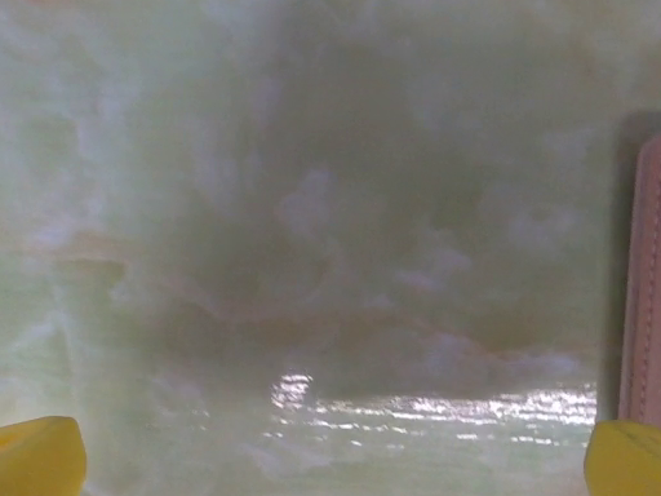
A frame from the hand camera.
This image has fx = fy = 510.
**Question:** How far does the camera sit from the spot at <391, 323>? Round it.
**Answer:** Roughly 0.11 metres.

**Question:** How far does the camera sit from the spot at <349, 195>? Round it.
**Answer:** Roughly 0.11 metres.

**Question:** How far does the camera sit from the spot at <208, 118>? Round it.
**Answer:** Roughly 0.10 metres.

